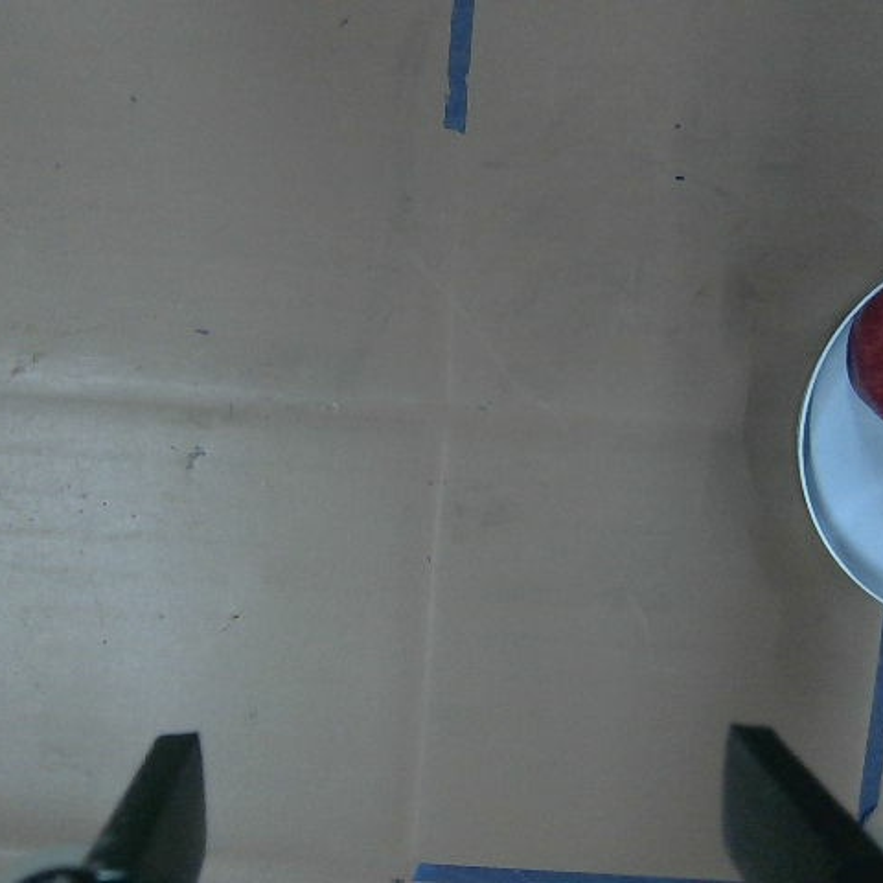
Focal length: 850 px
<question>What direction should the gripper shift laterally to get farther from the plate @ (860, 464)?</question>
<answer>left</answer>
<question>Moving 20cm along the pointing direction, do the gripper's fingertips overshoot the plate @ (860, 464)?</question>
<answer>no</answer>
